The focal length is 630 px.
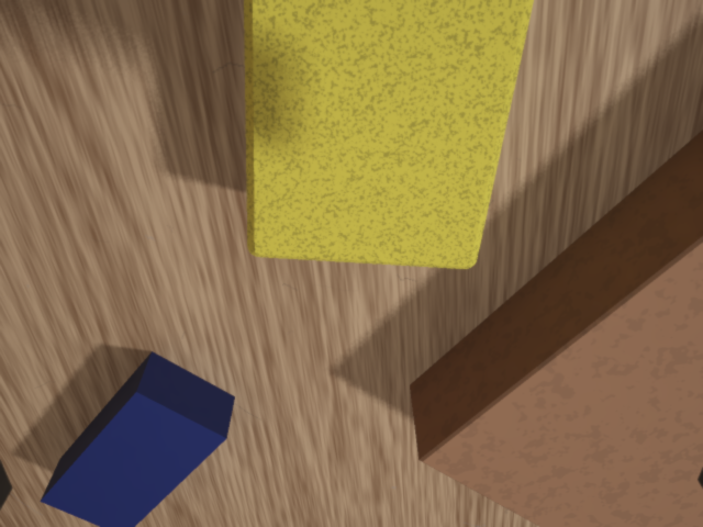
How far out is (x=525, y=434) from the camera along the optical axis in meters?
0.189

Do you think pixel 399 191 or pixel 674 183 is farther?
pixel 674 183

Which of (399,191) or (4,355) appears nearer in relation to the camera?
(399,191)

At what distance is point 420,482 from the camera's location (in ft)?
0.832

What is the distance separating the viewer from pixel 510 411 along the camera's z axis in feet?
0.602

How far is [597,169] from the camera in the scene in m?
0.180

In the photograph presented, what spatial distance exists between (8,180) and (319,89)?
0.103 m

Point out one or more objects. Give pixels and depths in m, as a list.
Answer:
- block (141,445): 0.212 m
- sponge (377,126): 0.136 m

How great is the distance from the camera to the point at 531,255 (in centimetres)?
19.5

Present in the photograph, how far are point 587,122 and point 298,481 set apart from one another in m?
0.172

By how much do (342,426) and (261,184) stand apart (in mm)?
122

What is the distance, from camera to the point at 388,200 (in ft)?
0.480

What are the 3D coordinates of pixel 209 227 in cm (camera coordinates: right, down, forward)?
(-4.2, -1.1, 18.9)

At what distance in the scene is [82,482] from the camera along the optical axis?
22.2 cm

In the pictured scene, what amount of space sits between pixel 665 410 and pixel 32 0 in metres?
0.202

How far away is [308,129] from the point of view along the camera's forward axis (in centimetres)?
13.7

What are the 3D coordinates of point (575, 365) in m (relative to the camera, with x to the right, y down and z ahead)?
(0.062, 0.028, 0.174)

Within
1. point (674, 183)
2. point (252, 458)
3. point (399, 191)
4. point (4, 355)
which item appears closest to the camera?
point (399, 191)
